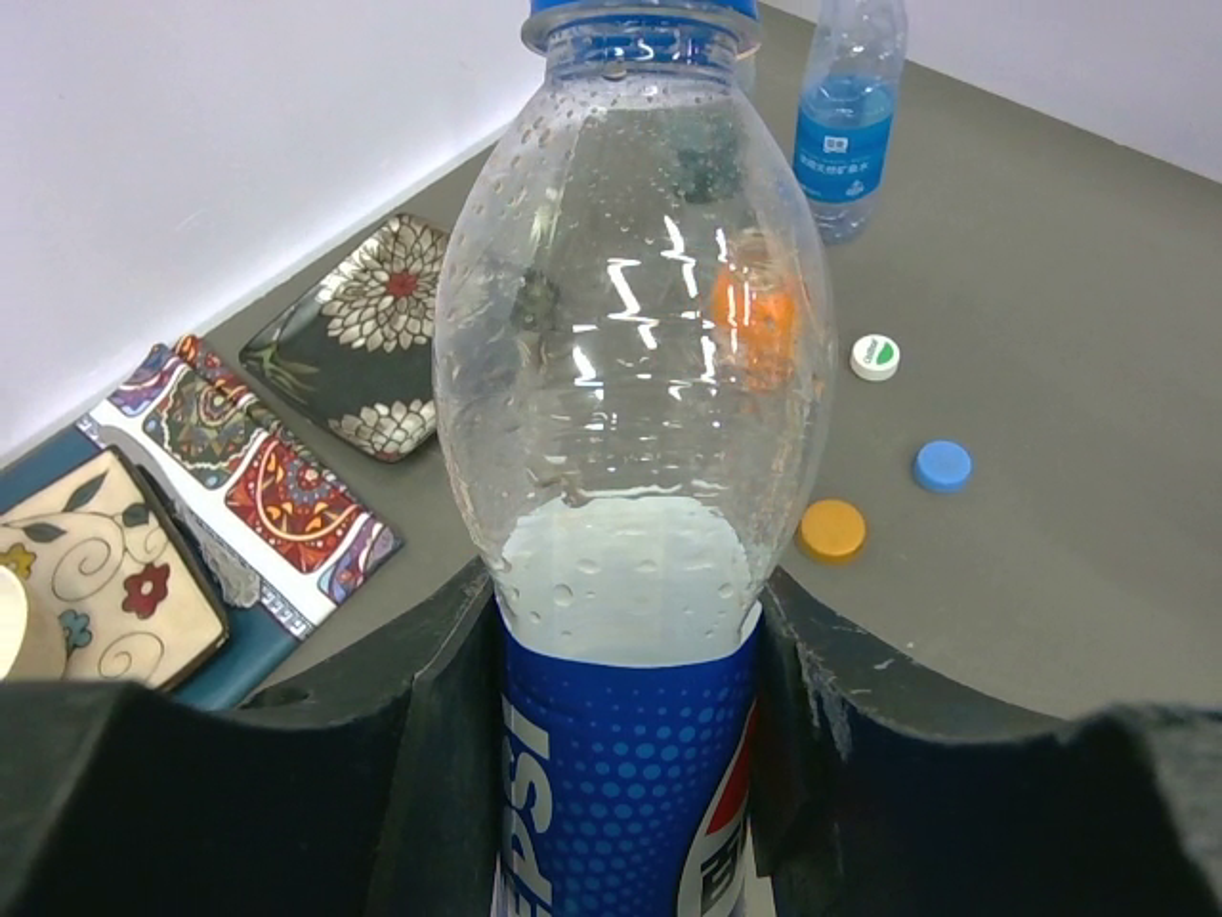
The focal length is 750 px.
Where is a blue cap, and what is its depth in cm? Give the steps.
Pixel: (944, 463)
Endpoints: (913, 466), (972, 466)
Size in pixels = 972 − 913 = 59 px
True size ≈ 3.6 cm
Depth = focal length × true size / size in pixels = 750 × 3.6 / 59 = 45.8 cm
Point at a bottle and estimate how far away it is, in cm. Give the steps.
Pixel: (850, 85)
Endpoints: (798, 111), (891, 126)
Size in pixels = √((891 − 798)² + (126 − 111)²) = 94 px
True size ≈ 6.4 cm
Depth = focal length × true size / size in pixels = 750 × 6.4 / 94 = 51.1 cm
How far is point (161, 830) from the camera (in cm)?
4.1
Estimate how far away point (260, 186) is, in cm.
62.3
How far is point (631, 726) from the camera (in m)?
0.09
